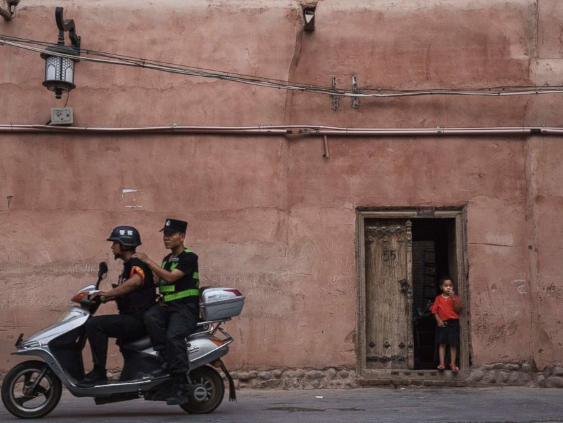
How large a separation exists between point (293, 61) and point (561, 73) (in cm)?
349

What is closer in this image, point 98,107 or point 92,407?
point 92,407

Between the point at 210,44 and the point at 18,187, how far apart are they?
10.1 feet

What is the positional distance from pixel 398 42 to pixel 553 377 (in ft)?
15.4

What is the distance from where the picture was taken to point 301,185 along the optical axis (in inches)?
398

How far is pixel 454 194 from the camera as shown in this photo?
10136mm

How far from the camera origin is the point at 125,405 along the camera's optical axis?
8.35 m

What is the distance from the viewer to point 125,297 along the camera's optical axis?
7.22 m

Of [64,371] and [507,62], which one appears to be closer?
[64,371]

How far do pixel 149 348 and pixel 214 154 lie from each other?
368 centimetres

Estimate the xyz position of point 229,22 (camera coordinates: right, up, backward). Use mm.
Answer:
(-680, 2482, -10337)

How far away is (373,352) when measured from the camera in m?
10.2

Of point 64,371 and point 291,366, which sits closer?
point 64,371

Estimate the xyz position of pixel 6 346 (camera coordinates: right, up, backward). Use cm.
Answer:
(-342, -167, -973)

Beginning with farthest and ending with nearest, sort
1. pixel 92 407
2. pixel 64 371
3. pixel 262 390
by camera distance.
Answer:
pixel 262 390
pixel 92 407
pixel 64 371

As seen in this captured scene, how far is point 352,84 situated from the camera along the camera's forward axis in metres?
10.3

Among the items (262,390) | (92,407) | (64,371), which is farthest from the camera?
(262,390)

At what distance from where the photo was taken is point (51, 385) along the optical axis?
705 centimetres

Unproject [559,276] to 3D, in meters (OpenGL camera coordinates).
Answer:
(3.49, -0.82, -9.91)

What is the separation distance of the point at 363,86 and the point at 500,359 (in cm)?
389

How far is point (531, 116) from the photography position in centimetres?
1022

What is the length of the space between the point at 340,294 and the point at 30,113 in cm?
461

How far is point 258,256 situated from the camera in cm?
998
